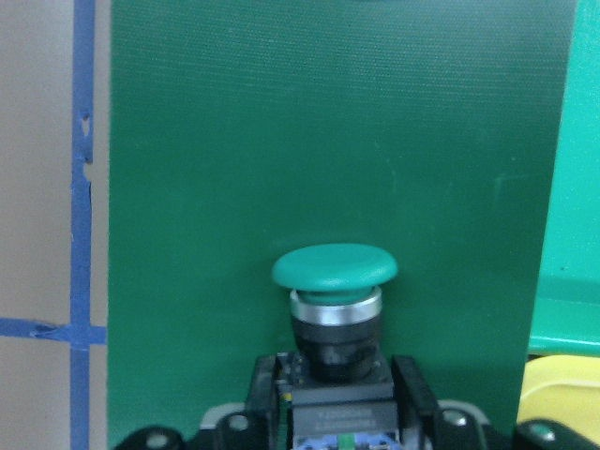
Prompt: Estimate the true distance between the spot at pixel (289, 256) and the spot at pixel (216, 370).
Response: 5.0 centimetres.

Prompt: Can you tell how far the spot at pixel (381, 112) is from the camera?
Response: 14.2 centimetres.

Prompt: Let me know the depth of the spot at pixel (16, 397).
Response: 23.0 centimetres.

Prompt: Depth comparison between the spot at pixel (216, 370) and the spot at pixel (323, 389): which is farther?
Response: The spot at pixel (216, 370).

Prompt: Judging from the image, how far is the spot at pixel (381, 112) from the spot at pixel (52, 276)?
Response: 18.3 centimetres.

Prompt: I want to know how far the spot at pixel (323, 389) is from the spot at pixel (387, 98).
Response: 9.2 centimetres.

